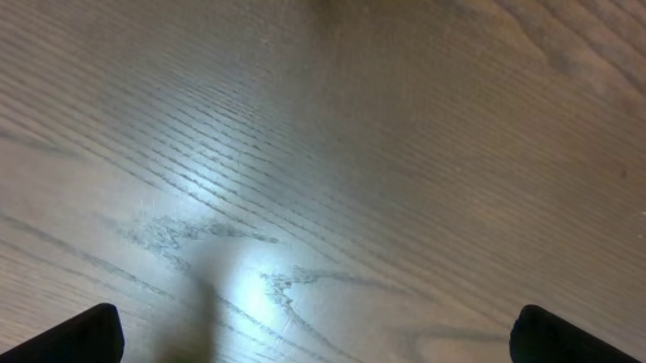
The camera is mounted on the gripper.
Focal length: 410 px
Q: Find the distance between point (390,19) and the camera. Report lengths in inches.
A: 9.6 inches
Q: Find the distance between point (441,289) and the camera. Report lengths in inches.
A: 12.2 inches
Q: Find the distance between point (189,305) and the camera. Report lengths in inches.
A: 12.0 inches
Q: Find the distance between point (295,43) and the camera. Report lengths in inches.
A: 9.6 inches
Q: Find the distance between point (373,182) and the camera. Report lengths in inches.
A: 10.9 inches
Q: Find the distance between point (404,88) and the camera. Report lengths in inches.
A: 10.1 inches
